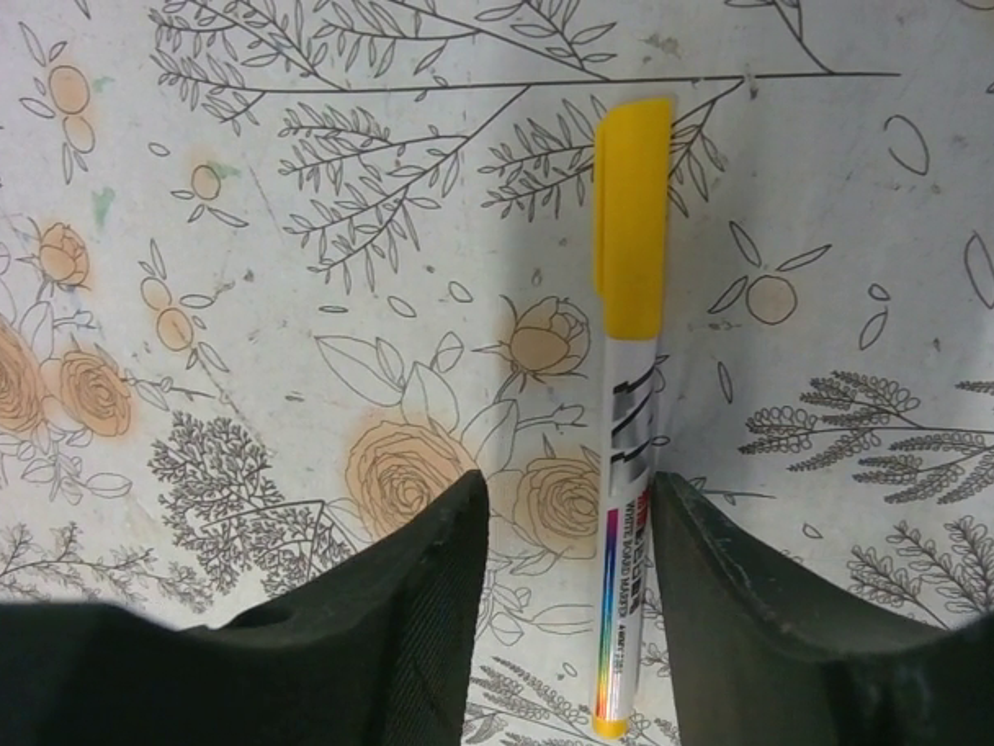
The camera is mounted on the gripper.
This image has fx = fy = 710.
Are my finger tips less than 10 centimeters off from the yellow cap at pixel (635, 126)? Answer in JSON.

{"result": true}

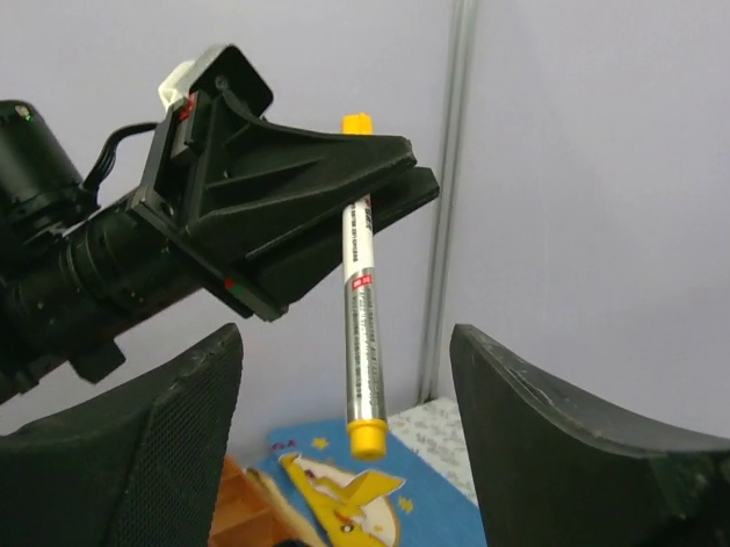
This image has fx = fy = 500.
Are my finger tips less than 4 centimeters off from the marker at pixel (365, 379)? Answer in JSON.

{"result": true}

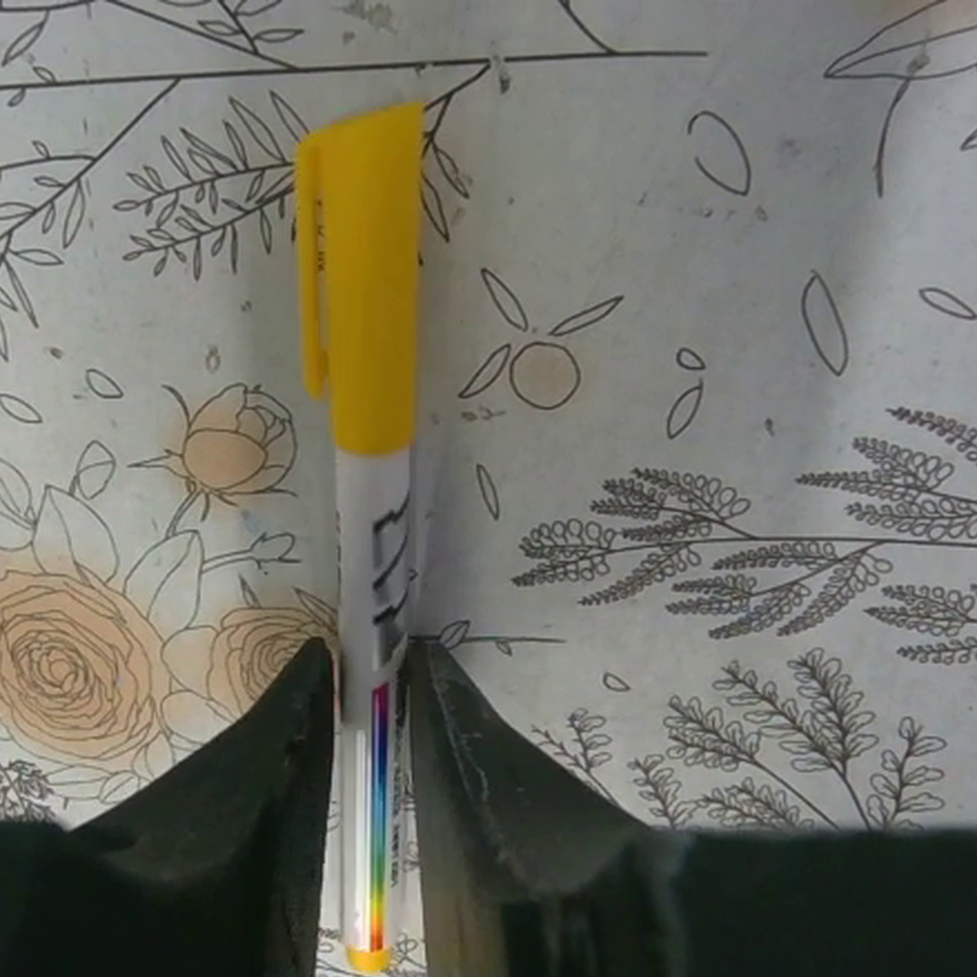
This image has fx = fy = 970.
Are my finger tips less than 10 centimeters off from the yellow cap at pixel (361, 156)? Answer in JSON.

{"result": true}

